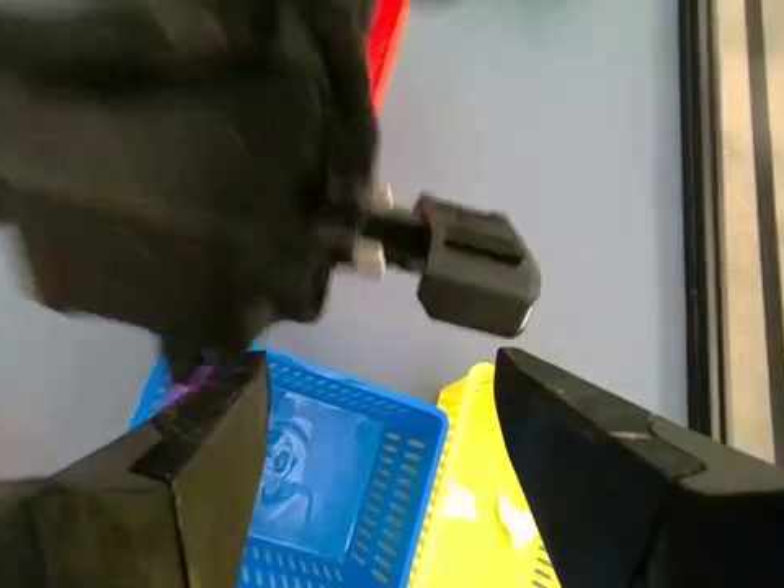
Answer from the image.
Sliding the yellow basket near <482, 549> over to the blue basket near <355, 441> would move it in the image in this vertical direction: up.
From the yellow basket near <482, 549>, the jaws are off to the left as seen in the photo.
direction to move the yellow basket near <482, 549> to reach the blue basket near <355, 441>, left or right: left
